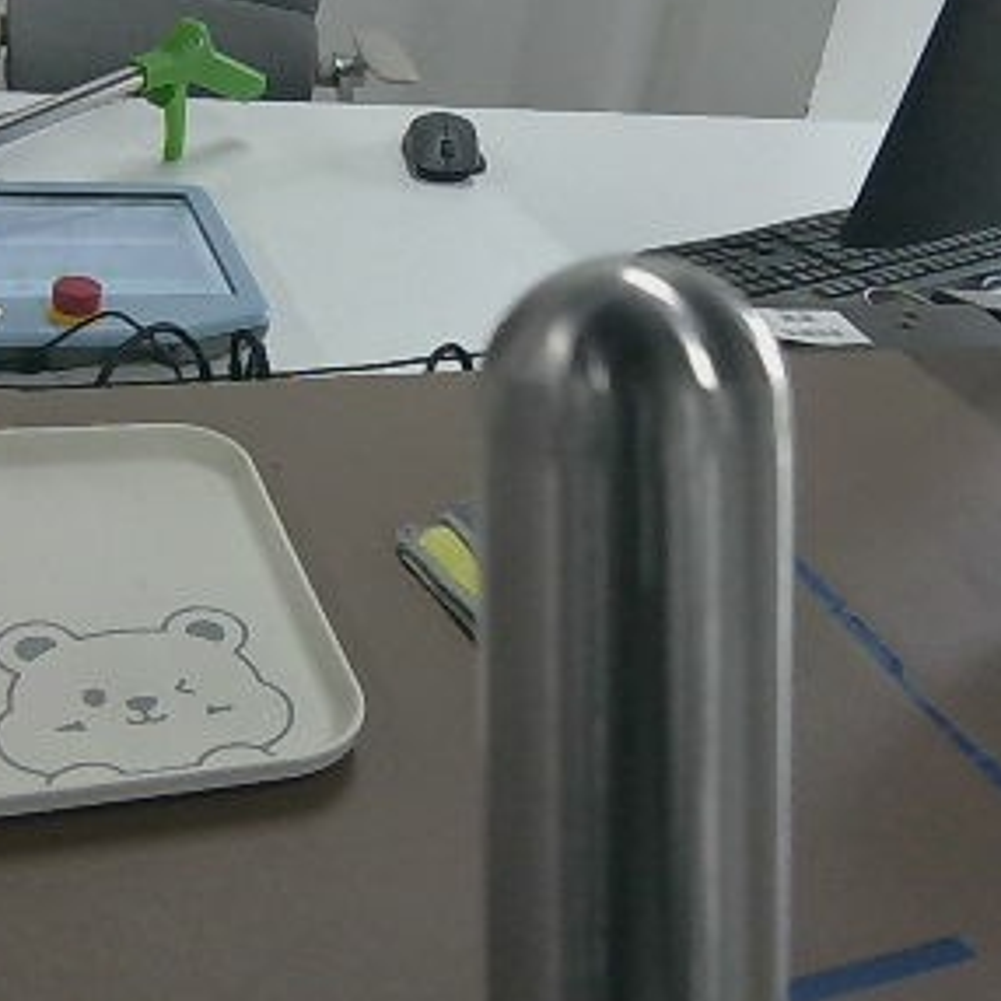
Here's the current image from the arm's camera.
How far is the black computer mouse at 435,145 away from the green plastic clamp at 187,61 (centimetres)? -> 24.4
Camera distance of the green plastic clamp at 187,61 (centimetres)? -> 129.0
